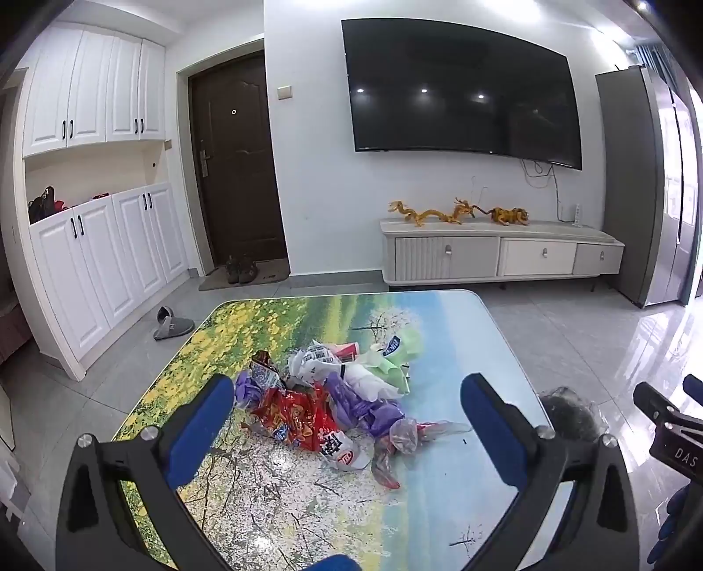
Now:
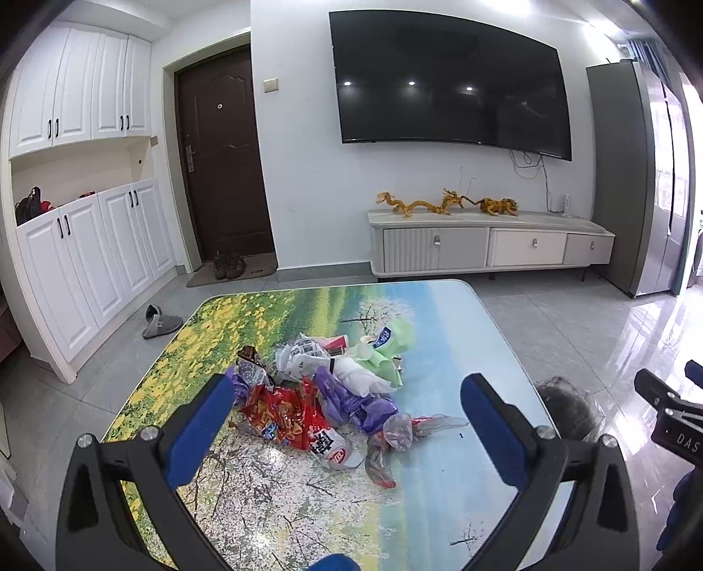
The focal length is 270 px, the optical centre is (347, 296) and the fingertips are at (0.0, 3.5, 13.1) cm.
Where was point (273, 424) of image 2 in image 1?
[284, 426]
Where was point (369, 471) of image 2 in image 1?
[375, 473]
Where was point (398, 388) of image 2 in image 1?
[405, 394]
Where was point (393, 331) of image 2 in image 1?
[402, 340]
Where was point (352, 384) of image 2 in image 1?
[361, 390]
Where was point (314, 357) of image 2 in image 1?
[326, 363]
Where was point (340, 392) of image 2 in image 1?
[350, 397]
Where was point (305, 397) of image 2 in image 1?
[316, 401]
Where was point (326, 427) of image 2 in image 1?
[335, 429]
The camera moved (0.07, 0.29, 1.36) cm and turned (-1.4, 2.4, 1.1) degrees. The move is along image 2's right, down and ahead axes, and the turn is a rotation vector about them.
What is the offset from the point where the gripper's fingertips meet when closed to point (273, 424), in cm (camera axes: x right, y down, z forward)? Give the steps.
Match in image 1: (284, 426)
Lens distortion: too large to triangulate
Depth ≈ 24.8 cm
Right of the camera ≈ -7.6 cm
Down from the camera ≈ 13.2 cm
Offset = (right, down, depth) - fingertips = (-7.6, 13.2, 24.8) - (0.0, 3.5, 13.1) = (-7.6, 9.7, 11.7) cm
Is that point where the fingertips would close? no
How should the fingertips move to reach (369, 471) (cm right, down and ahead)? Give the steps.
Match in image 1: (375, 473)
Lens distortion: too large to triangulate
Depth ≈ 20.4 cm
Right of the camera ≈ 2.0 cm
Down from the camera ≈ 15.6 cm
Offset = (right, down, depth) - fingertips = (2.0, 15.6, 20.4) - (0.0, 3.5, 13.1) = (2.0, 12.1, 7.3) cm
Is that point where the fingertips would close? no
